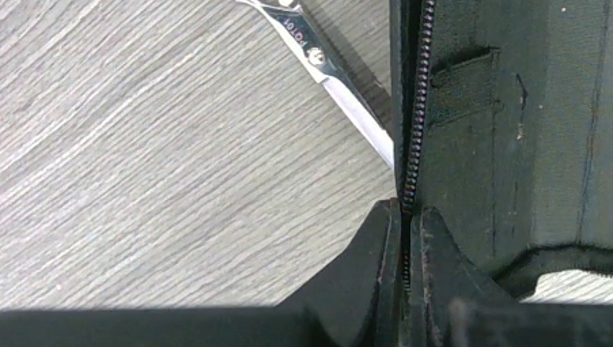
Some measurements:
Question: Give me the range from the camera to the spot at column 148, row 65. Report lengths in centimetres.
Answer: Maybe 24.2 centimetres.

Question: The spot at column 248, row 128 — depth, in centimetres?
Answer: About 23.9 centimetres from the camera.

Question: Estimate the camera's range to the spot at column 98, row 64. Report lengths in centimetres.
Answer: About 24.8 centimetres.

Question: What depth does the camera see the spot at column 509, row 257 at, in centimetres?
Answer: Roughly 21.4 centimetres from the viewpoint.

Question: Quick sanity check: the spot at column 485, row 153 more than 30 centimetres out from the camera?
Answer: no

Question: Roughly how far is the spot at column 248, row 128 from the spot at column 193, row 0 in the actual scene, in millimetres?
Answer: 52 millimetres

